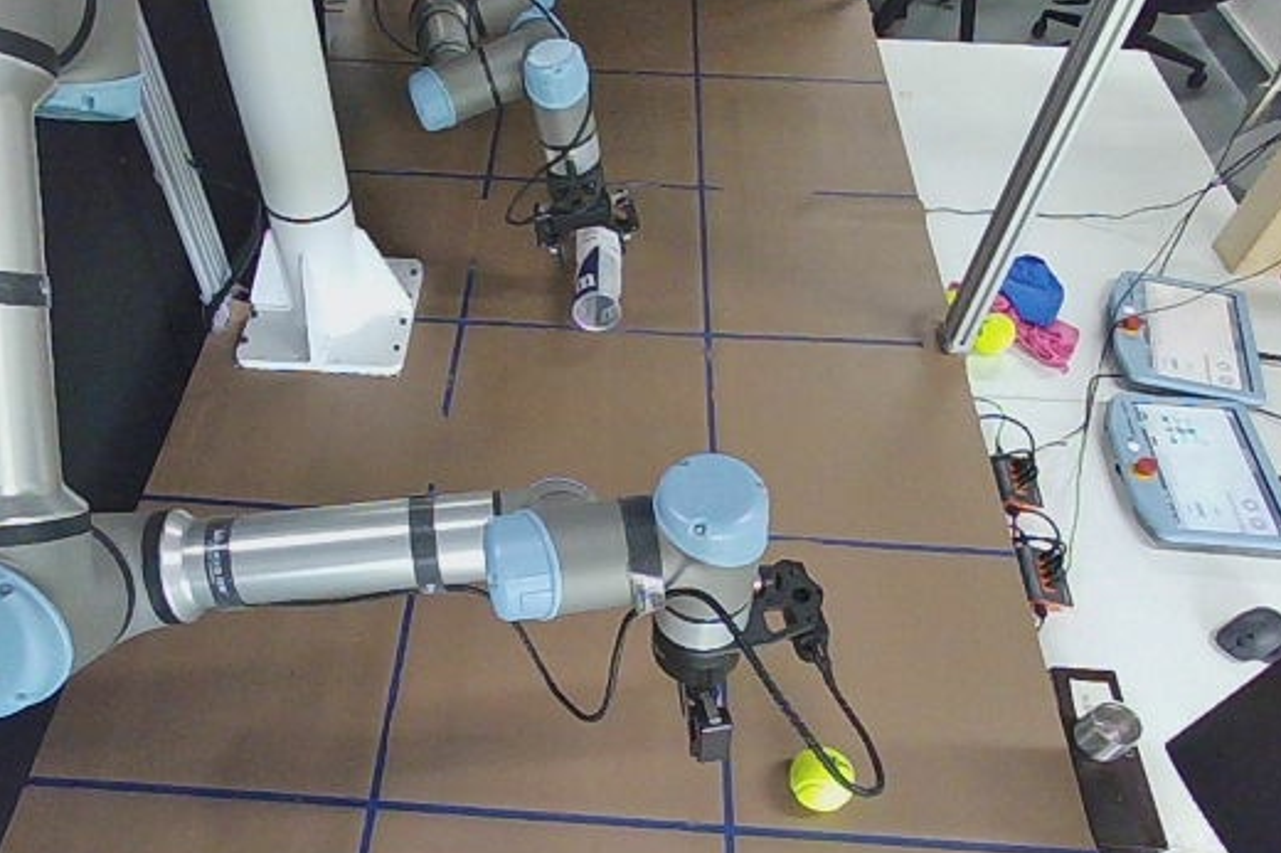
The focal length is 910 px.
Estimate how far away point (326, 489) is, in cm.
127.4
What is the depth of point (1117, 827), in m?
1.042
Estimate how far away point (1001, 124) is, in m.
1.999
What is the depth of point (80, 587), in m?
0.610
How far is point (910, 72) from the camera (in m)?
2.132
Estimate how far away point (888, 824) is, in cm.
100.9
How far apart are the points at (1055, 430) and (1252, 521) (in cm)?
29.8
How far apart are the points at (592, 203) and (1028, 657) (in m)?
0.798
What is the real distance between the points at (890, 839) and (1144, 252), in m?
1.388
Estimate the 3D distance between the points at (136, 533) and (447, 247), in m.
1.022
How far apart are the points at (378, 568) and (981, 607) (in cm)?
82.3
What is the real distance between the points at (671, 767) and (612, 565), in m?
0.515
